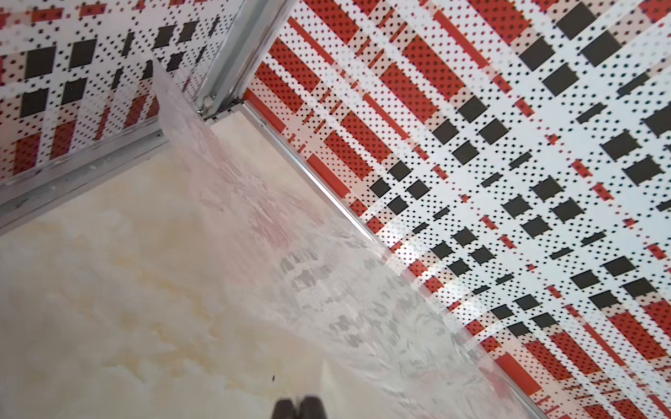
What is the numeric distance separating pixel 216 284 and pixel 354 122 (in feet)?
0.803

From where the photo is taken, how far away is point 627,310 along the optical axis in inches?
17.52

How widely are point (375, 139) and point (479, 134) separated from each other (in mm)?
109

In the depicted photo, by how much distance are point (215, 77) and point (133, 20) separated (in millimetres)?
163

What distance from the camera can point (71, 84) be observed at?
0.819 feet

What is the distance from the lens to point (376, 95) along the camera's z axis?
417mm

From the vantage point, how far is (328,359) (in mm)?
324

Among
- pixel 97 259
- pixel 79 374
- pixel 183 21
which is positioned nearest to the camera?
pixel 79 374

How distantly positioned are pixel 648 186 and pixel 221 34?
1.435ft

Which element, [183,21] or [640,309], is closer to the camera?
[183,21]

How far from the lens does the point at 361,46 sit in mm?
396

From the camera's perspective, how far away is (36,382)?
0.185 meters

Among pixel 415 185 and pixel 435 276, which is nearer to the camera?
pixel 415 185

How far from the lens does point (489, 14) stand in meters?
0.349

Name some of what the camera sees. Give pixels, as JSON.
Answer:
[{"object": "film", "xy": [333, 293]}]

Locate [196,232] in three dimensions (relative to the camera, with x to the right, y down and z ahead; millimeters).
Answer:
(-118, 18, 301)

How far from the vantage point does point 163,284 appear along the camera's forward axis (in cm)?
26.0

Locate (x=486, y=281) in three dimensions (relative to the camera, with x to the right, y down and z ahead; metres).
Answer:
(0.186, 0.084, 0.491)
